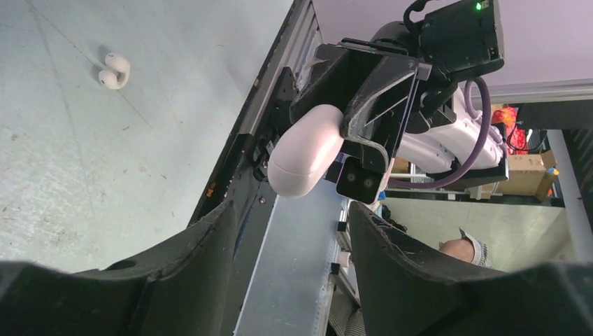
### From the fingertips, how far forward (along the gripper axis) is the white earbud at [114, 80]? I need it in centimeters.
about 12.3cm

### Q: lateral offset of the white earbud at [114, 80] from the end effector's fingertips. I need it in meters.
0.142m to the left

